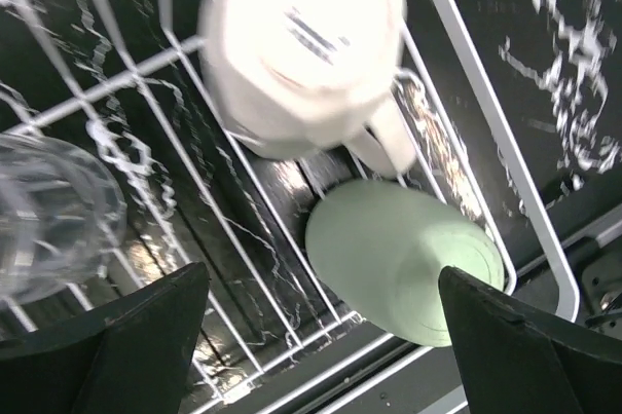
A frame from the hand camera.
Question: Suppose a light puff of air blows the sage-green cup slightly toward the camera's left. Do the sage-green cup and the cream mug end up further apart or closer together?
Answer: Closer together

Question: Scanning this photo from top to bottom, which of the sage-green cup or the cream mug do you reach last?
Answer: The sage-green cup

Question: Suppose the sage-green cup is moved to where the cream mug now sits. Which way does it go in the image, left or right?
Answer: Left

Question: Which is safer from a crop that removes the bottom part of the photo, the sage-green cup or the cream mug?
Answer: The cream mug

